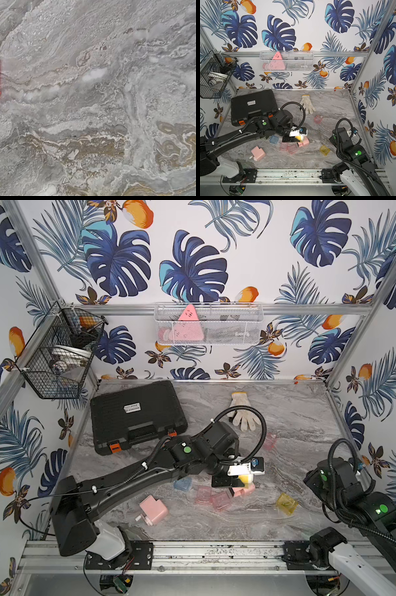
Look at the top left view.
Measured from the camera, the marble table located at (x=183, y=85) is 0.250 m away.
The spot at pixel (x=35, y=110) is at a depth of 0.301 m.
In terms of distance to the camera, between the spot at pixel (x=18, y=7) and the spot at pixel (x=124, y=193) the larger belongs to the spot at pixel (x=18, y=7).
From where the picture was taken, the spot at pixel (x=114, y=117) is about 0.266 m away.
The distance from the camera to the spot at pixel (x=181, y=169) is 0.236 m.
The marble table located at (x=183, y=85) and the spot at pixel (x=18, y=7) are 0.261 m apart.
